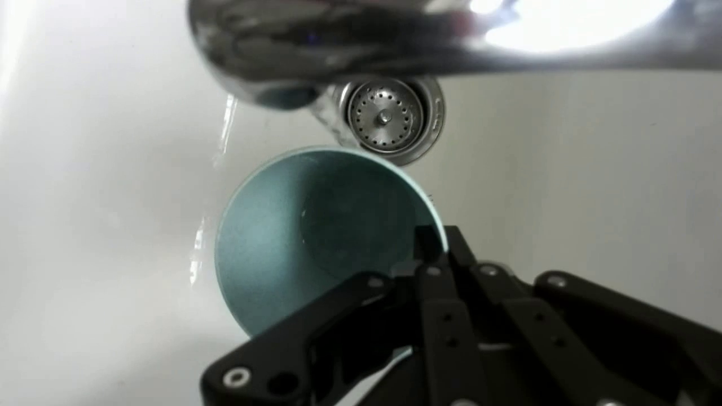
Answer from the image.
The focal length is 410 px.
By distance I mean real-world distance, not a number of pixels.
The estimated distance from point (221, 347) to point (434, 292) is 349mm.
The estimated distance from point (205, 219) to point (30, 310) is 165mm.
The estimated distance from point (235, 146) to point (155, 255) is 132mm.
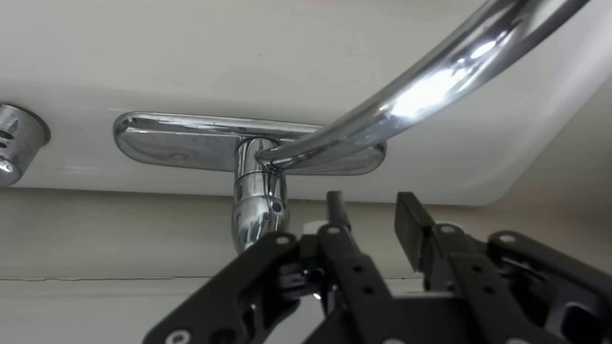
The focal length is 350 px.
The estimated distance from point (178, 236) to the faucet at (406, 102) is 303mm.
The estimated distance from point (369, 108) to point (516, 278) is 94mm.
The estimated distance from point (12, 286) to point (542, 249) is 425mm.
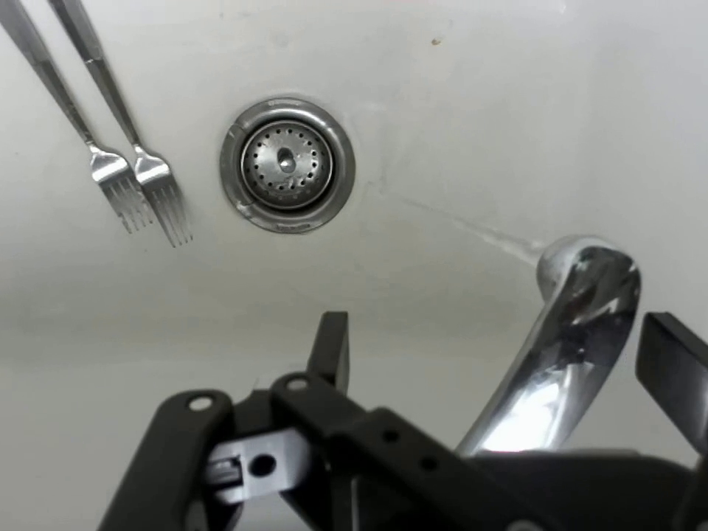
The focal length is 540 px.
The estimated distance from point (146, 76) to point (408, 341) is 317mm.
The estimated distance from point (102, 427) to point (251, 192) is 237mm.
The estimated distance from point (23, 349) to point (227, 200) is 201mm.
